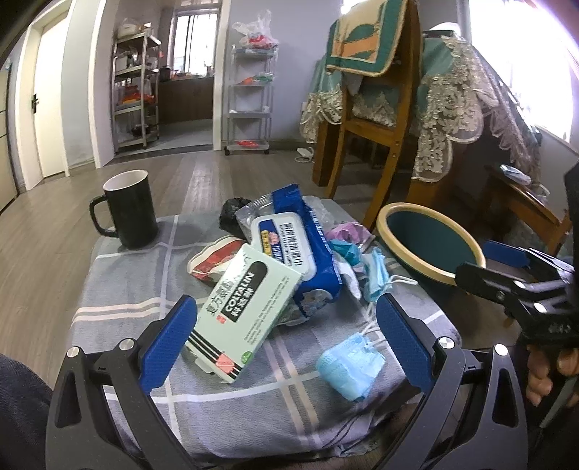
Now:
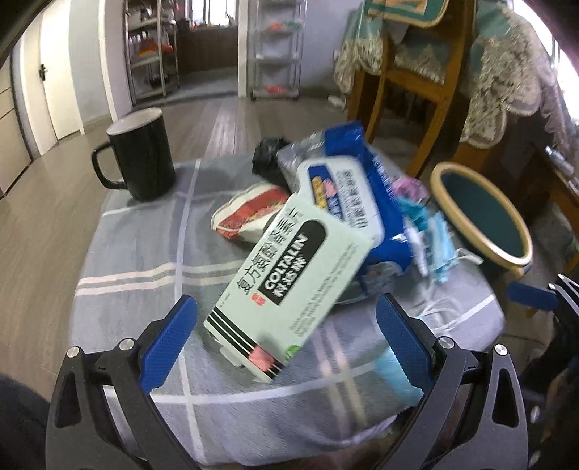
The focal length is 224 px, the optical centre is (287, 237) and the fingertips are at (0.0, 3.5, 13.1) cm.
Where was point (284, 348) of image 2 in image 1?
[241, 354]
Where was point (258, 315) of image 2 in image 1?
[221, 331]
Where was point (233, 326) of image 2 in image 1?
[204, 340]
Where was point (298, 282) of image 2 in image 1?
[248, 305]
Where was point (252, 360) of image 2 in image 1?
[218, 366]
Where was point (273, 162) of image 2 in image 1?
[234, 218]
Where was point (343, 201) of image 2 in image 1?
[284, 246]
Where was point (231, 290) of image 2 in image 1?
[202, 314]
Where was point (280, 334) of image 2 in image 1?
[238, 344]
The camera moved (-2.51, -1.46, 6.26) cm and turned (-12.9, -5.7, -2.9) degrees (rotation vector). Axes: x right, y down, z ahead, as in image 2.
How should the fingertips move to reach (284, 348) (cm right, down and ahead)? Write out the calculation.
In image 1: (241, 354)
Lens distortion: too large to triangulate
Depth by eye ≈ 13.9 cm
Right of the camera ≈ -0.1 cm
Down from the camera ≈ 7.6 cm
From the fingertips = (right, down, depth) − fingertips = (-0.1, 7.6, 13.9) − (0.0, 3.5, 13.1) = (-0.1, 4.1, 0.8) cm
Between the fingers? no
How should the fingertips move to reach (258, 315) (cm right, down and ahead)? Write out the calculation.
In image 1: (221, 331)
Lens distortion: too large to triangulate
Depth by eye ≈ 15.0 cm
Right of the camera ≈ -2.0 cm
Down from the camera ≈ 5.6 cm
From the fingertips = (right, down, depth) − fingertips = (-2.0, 5.6, 15.0) − (0.0, 3.5, 13.1) = (-2.0, 2.1, 1.9) cm
Between the fingers? no
